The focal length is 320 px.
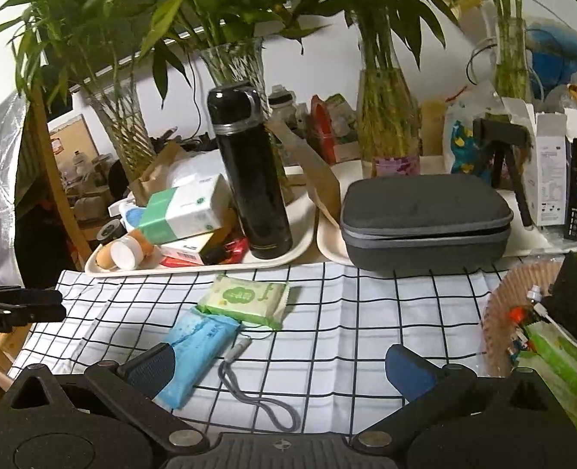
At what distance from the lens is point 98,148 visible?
4.012 ft

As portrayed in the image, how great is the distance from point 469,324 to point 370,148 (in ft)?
1.063

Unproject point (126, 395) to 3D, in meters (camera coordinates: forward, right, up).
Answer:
(0.066, -0.040, -0.039)

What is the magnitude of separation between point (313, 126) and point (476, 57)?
0.563 metres

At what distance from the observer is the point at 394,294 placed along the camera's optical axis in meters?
0.362

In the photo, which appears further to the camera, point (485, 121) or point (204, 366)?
point (485, 121)

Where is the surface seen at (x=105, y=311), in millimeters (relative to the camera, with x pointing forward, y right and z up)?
(441, -289, -114)

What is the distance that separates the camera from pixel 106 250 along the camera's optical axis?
51.1 cm

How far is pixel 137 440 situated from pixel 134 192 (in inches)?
26.01

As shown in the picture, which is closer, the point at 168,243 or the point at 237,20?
the point at 237,20

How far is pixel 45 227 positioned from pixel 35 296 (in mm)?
545

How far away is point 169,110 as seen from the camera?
3.563ft

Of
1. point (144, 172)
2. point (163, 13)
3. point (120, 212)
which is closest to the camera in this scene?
point (163, 13)

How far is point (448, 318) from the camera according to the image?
12.41 inches

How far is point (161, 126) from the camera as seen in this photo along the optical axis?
43.93 inches

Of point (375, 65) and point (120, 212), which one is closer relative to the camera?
point (375, 65)

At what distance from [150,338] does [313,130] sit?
0.658m

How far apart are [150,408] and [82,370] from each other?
1.326ft

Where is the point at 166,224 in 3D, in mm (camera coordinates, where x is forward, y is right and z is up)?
(466, -184, 18)

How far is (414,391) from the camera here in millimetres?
96

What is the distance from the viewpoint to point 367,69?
1.499ft

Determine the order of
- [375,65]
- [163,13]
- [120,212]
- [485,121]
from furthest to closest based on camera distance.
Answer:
[120,212] → [375,65] → [485,121] → [163,13]

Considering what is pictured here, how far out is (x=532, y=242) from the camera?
1.192ft
